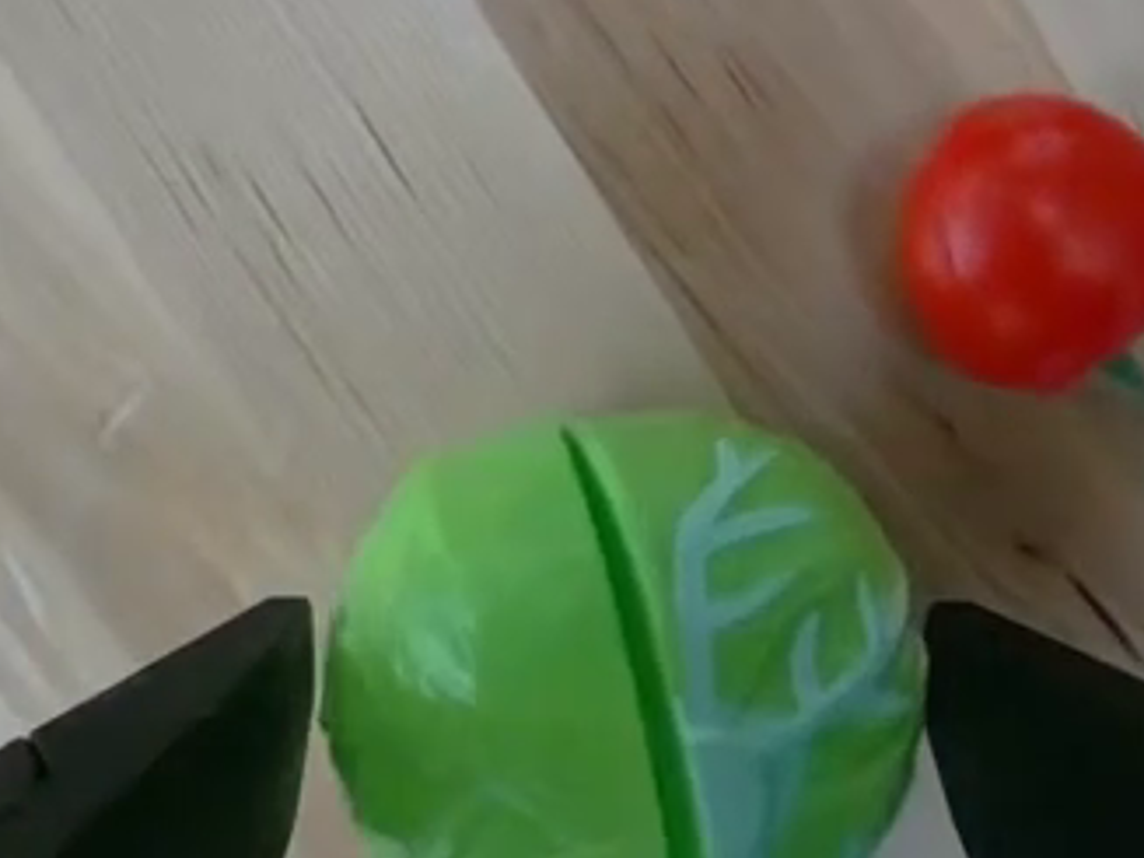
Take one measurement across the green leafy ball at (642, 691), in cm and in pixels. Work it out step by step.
Actual size ≈ 4.8 cm
Edge pixels: (328, 731), (918, 657)
Apparent size = sqrt((918 - 328)^2 + (731 - 657)^2) = 595 px
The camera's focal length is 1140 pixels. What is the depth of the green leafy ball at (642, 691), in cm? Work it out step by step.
Distance from the camera = focal length * actual size / apparent size = 1140 * 4.8 / 595 = 9.2 cm
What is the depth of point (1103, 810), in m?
0.079
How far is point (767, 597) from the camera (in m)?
0.087
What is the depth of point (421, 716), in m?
0.087
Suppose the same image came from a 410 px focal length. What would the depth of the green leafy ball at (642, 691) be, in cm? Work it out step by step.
Distance from the camera = focal length * actual size / apparent size = 410 * 4.8 / 595 = 3.3 cm
